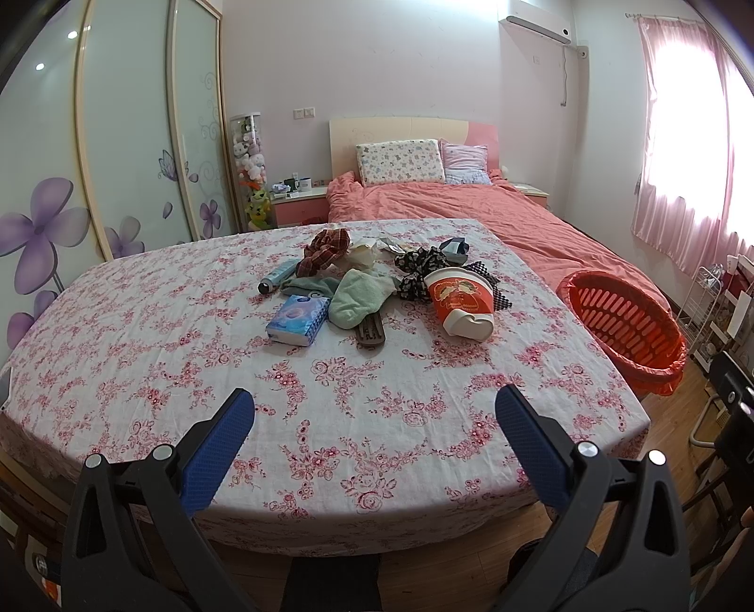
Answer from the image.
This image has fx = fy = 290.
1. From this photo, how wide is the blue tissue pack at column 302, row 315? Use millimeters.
~57 mm.
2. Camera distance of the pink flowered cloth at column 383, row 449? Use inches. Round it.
~8 in.
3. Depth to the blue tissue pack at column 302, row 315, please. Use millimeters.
~323 mm.
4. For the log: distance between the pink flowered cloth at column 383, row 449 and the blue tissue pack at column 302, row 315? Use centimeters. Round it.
~18 cm.
